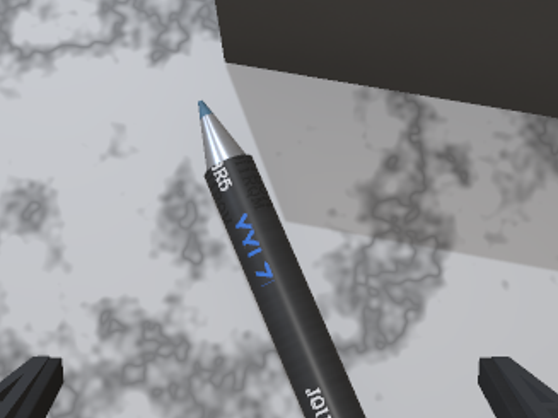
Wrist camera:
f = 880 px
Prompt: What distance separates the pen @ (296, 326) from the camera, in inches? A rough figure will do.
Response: Roughly 7 in.

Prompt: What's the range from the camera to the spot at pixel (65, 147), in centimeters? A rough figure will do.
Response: Roughly 19 cm.

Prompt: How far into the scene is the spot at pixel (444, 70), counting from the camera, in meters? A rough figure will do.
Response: Roughly 0.18 m.

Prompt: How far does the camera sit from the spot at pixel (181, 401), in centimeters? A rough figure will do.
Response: Roughly 18 cm.

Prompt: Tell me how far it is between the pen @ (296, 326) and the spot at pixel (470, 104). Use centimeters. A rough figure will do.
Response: Roughly 6 cm.

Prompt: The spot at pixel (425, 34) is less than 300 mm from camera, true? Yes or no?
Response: Yes.

